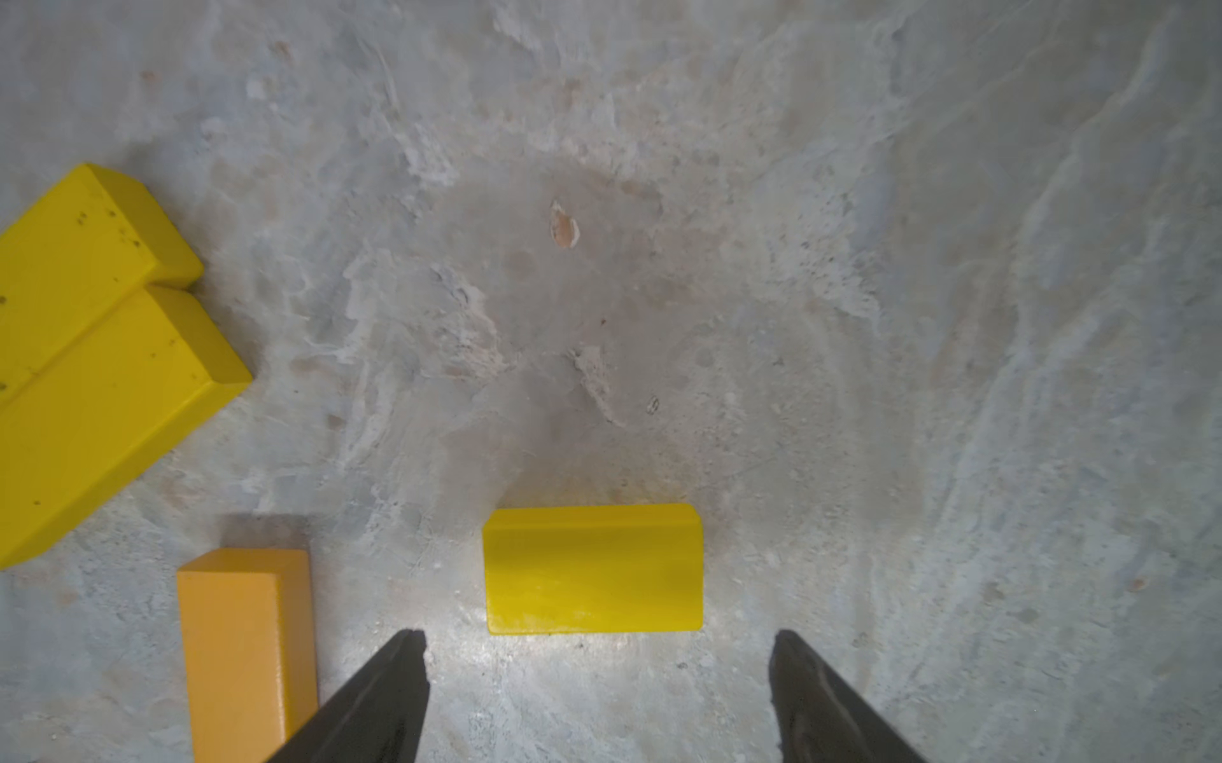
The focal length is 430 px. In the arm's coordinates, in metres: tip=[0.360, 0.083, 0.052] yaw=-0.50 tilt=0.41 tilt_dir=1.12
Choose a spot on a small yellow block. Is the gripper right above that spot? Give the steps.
Small yellow block: at (593, 567)
Spot straight below the gripper: (596, 602)
Gap right in the picture ≈ 0.000 m
Gap up in the picture ≈ 0.009 m
Picture right, in the arm's axes = (cos(yaw), sin(yaw)) = (cos(-0.50), sin(-0.50)) = (0.878, -0.479)
Picture up, in the arm's axes = (-sin(yaw), cos(yaw)) = (0.479, 0.878)
Move = gap right · picture right + gap up · picture up = 0.000 · (0.878, -0.479) + 0.009 · (0.479, 0.878) = (0.004, 0.008) m
New position = tip + move = (0.360, 0.083) + (0.004, 0.008) = (0.364, 0.091) m
Length of the move = √(0.004² + 0.008²) = 0.009 m
Lined up (within 0.02 m)? 0.009 < 0.02, so yes
